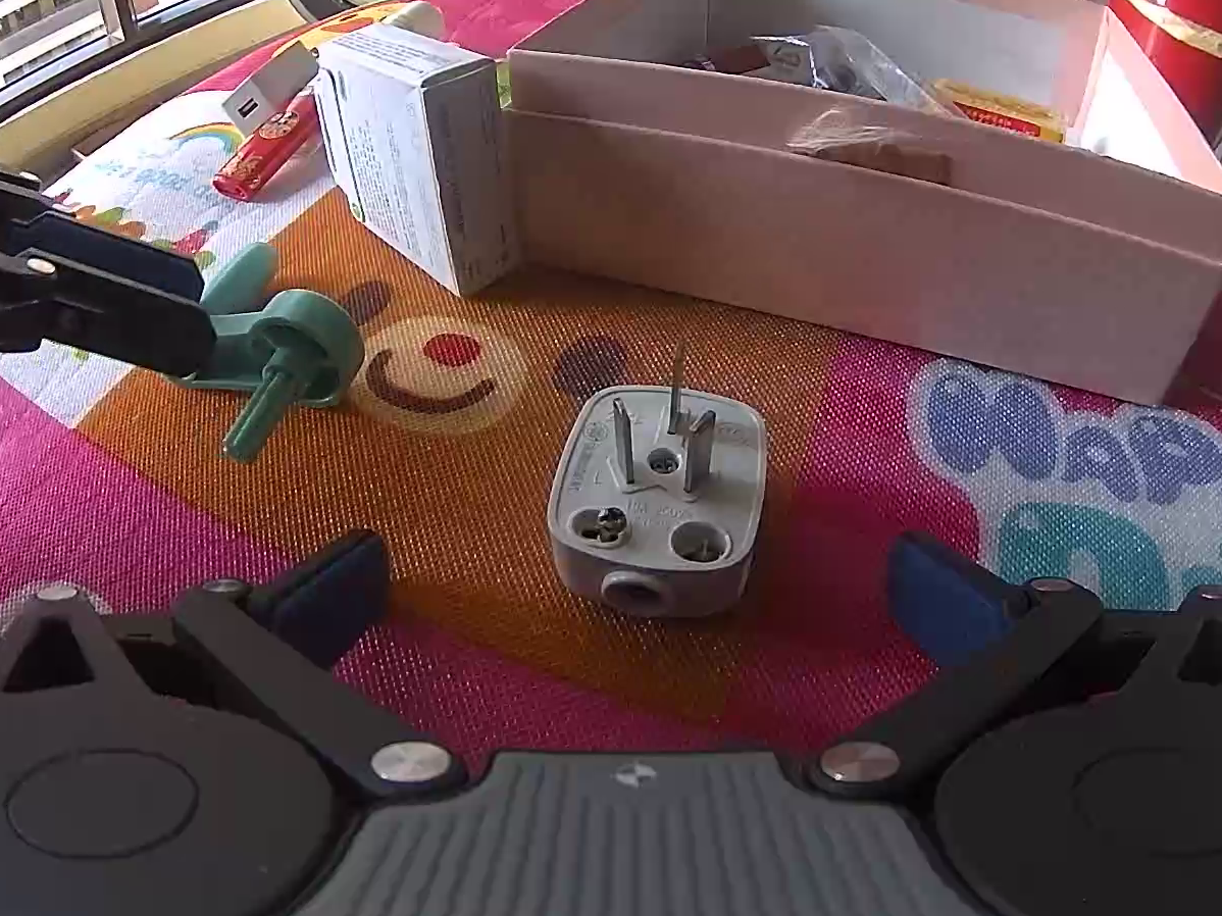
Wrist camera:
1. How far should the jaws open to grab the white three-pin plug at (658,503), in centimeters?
4.1cm
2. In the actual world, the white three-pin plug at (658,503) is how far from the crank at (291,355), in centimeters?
9.3cm
